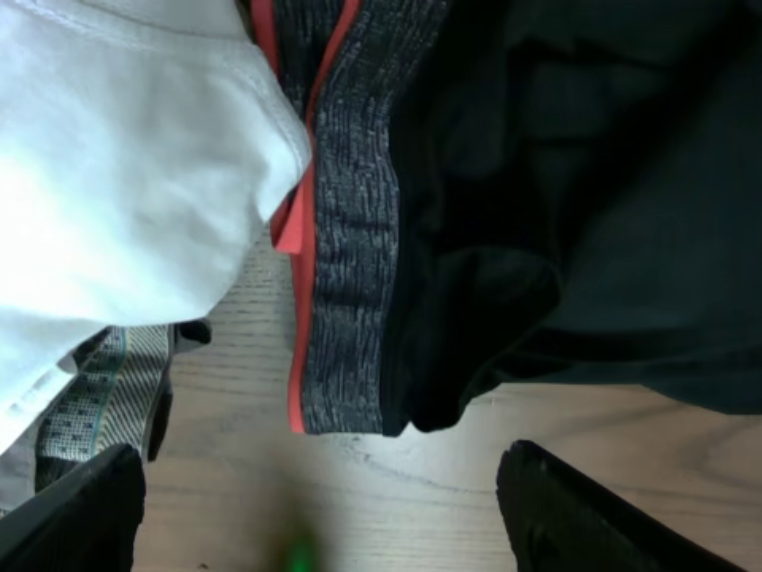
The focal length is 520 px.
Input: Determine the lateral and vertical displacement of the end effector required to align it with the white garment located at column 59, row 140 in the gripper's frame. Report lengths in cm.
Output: left by 6.6 centimetres, then up by 4.8 centimetres
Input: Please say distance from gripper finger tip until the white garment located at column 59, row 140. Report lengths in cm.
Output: 10.3 centimetres
